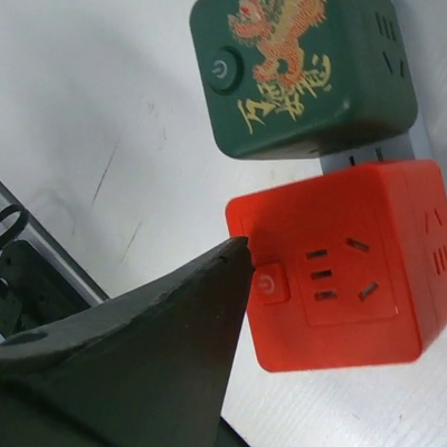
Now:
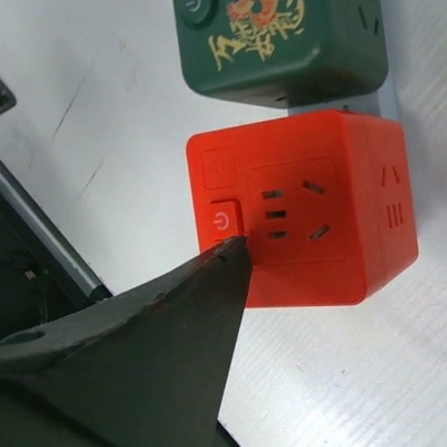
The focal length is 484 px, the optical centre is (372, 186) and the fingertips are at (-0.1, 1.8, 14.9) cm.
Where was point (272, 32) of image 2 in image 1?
[300, 91]
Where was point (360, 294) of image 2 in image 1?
[416, 351]
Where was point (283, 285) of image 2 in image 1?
[336, 346]
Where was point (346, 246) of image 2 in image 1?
[397, 302]
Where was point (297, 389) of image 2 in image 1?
[355, 438]
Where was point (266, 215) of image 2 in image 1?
[311, 275]
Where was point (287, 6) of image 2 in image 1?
[313, 63]
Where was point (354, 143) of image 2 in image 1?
[394, 194]
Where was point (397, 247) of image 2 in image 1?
out of view
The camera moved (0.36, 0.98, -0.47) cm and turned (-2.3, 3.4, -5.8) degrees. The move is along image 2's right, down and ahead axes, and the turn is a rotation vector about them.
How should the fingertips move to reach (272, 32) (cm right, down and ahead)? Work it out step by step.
Same point in image 1: (300, 91)
Lens distortion: small
Corrected for the turn = (300, 91) rotated by (2.3, -3.4, 5.8) degrees = (281, 61)
Parallax in y = 61 - 32 = 29 px
Pixels from centre = 61 - 186 = -125 px
Depth = (focal length · move down - pixels from centre · move ahead) / parallax = (484 · 0.98 - (-125) · (-0.47)) / 29 = (474.32 - 58.75) / 29 = 415.57 / 29 = 14.3 cm
Right of the camera = (x - centre x) · depth / focal length = (272 - 372) · 14.3 / 484 = -3.0 cm
Down from the camera = (y - centre y) · depth / focal length = (32 - 186) · 14.3 / 484 = -4.6 cm
From the fingertips = (right, down, depth) - fingertips = (-3.0, -4.6, 14.3) - (-0.1, 1.8, 14.9) = (-2.9, -6.4, -0.6) cm
Would closing now pinch that exact spot? no
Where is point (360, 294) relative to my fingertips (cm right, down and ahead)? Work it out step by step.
Same point in image 1: (416, 351)
Lens distortion: small
Corrected for the turn = (416, 351) rotated by (2.3, -3.4, 5.8) degrees = (371, 331)
Parallax in y = 331 - 294 = 37 px
Pixels from centre = 331 - 186 = 145 px
Depth = (focal length · move down - pixels from centre · move ahead) / parallax = (484 · 0.98 - 145 · (-0.47)) / 37 = (474.32 - (-68.15)) / 37 = 542.47 / 37 = 14.7 cm
Right of the camera = (x - centre x) · depth / focal length = (360 - 372) · 14.7 / 484 = -0.4 cm
Down from the camera = (y - centre y) · depth / focal length = (294 - 186) · 14.7 / 484 = 3.3 cm
From the fingertips = (right, down, depth) - fingertips = (-0.4, 3.3, 14.7) - (-0.1, 1.8, 14.9) = (-0.3, 1.5, -0.2) cm
Would closing now pinch that exact spot? yes
